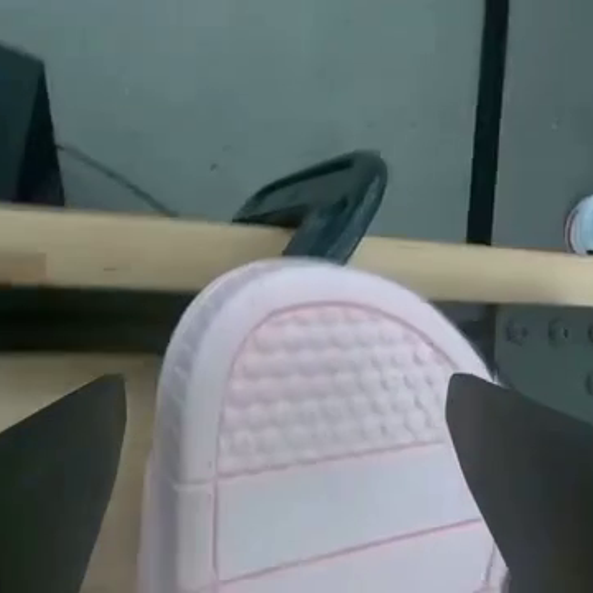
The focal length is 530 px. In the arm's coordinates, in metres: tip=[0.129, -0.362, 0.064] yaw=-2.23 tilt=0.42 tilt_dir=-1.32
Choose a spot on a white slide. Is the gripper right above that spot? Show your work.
White slide: at (323, 396)
Where the gripper would land: (291, 385)
Offset right in the picture ~ 0.007 m
Offset up in the picture ~ -0.003 m
Picture right, in the arm's axes = (cos(yaw), sin(yaw)) = (cos(-2.23), sin(-2.23)) = (-0.612, -0.790)
Picture up, in the arm's axes = (-sin(yaw), cos(yaw)) = (0.790, -0.612)
Move = offset right * picture right + offset up * picture up = 0.007 * (-0.612, -0.790) + (-0.003) * (0.790, -0.612) = (-0.007, -0.004) m
New position = tip + move = (0.129, -0.362) + (-0.007, -0.004) = (0.122, -0.366) m
Length of the move = sqrt((-0.007)**2 + (-0.004)**2) = 0.008 m
Lined up (within 0.02 m)? 0.008 < 0.02, so yes
